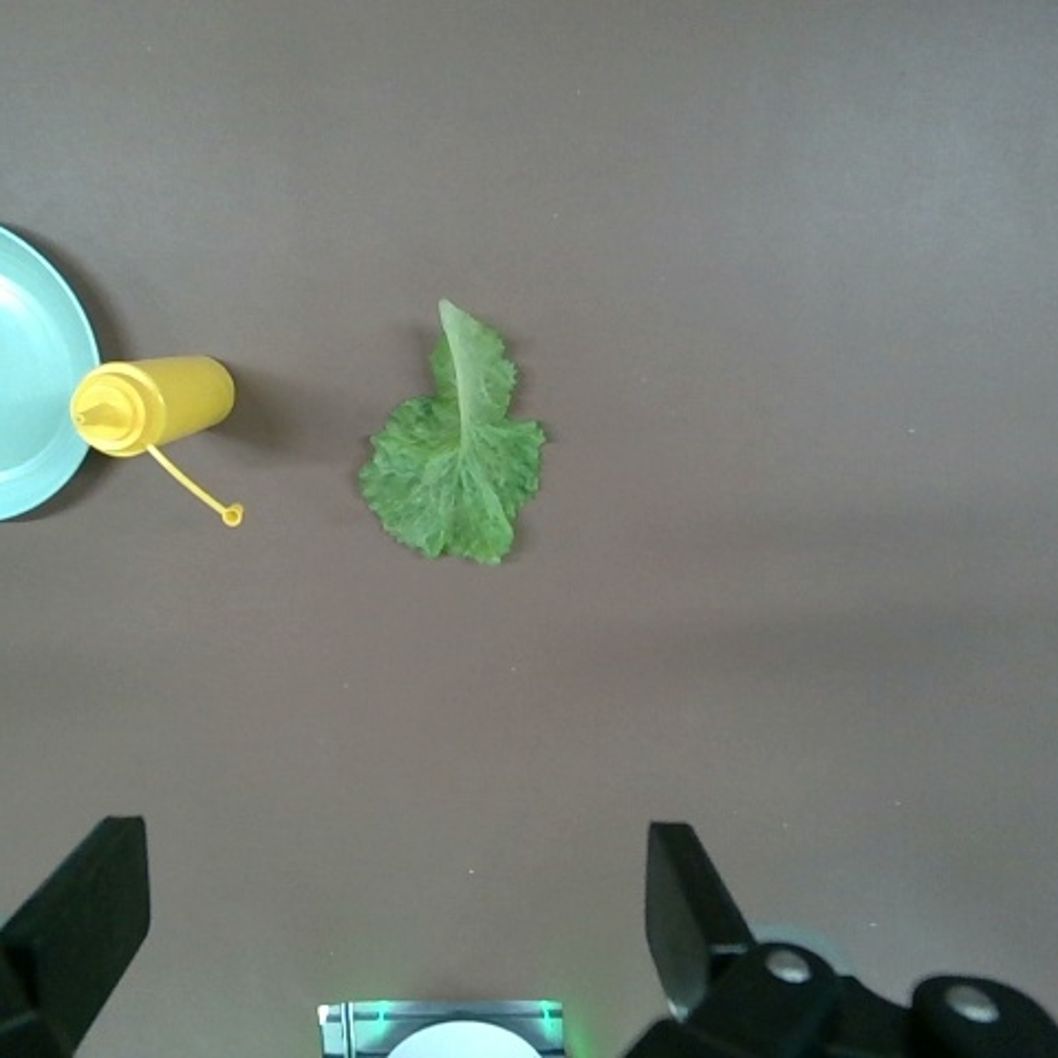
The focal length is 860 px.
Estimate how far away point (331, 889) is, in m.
0.656
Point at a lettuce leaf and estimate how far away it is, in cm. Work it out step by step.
Location: (448, 479)
Endpoints: (412, 548), (508, 362)
Size in pixels = √((508 - 412)² + (548 - 362)²) = 209 px
Physical size ≈ 14.0 cm
Distance from the camera = focal length × physical size / size in pixels = 860 × 14.0 / 209 = 57.6 cm
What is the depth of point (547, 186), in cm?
53.3
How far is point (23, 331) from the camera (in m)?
0.552
